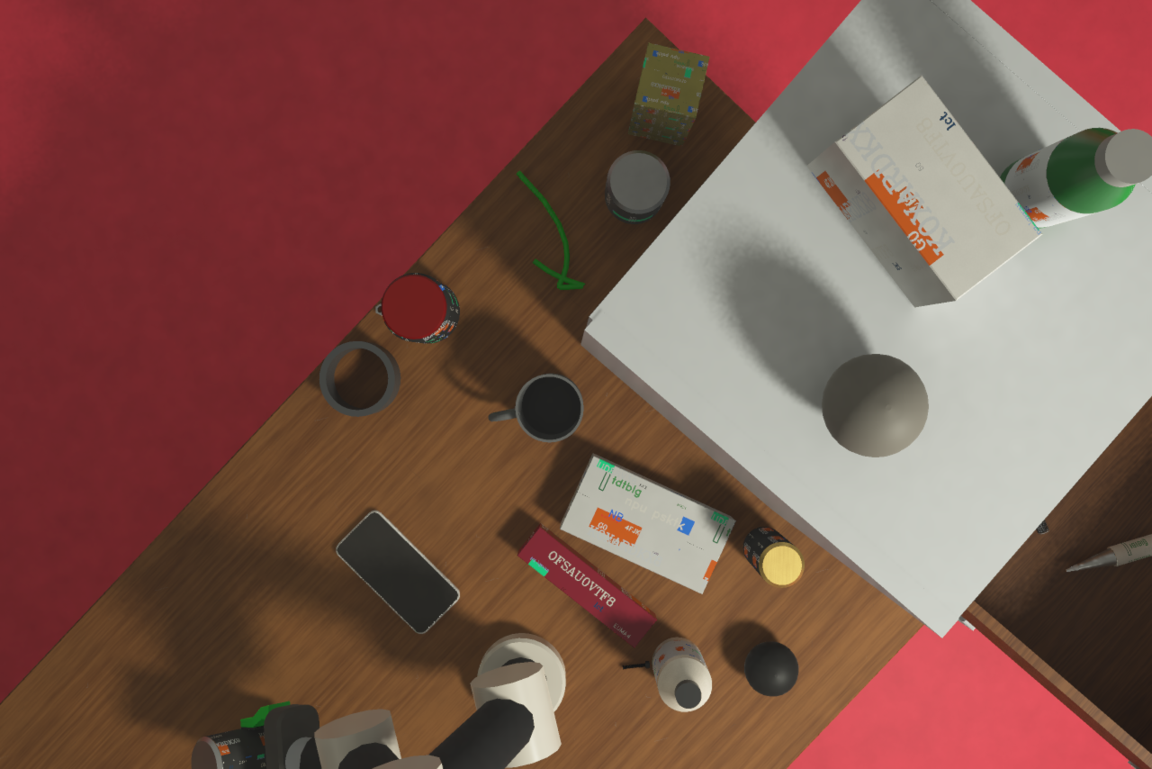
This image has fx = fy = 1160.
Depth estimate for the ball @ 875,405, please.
Its depth is about 0.71 meters.
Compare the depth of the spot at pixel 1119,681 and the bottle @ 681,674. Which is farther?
It would be the bottle @ 681,674.
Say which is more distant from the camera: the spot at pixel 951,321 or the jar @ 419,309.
The jar @ 419,309 is further away.
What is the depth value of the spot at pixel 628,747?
Around 1.47 meters.
